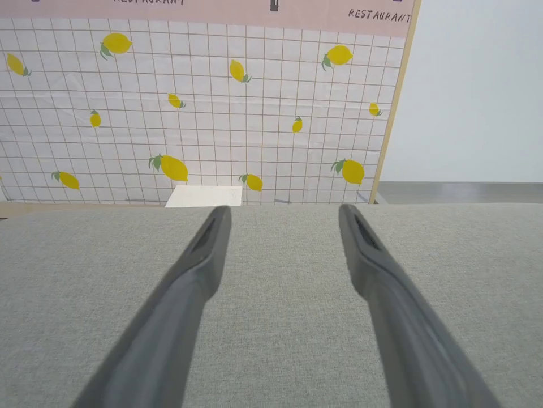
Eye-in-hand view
**Which is farther from the spot the photo was taken from, the surface at (430, 157) or the surface at (258, 42)?**
the surface at (430, 157)

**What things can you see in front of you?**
I can see my two gripper fingers, a grey surface, a lemon-print grid sheet with a pink band on top, a small white piece at its base and a pale wall.

**I want to know how far the lemon-print panel at pixel (168, 114) is from the surface at (17, 334).**
approximately 0.68 m

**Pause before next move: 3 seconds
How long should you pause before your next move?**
3 seconds

**I'd like the distance from the camera to the lemon-print panel at pixel (168, 114).**
approximately 0.79 m

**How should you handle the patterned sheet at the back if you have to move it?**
Hold it gently by its edge and move it slowly so it doesn't crease or tear.

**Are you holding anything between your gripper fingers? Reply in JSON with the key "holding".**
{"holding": false}

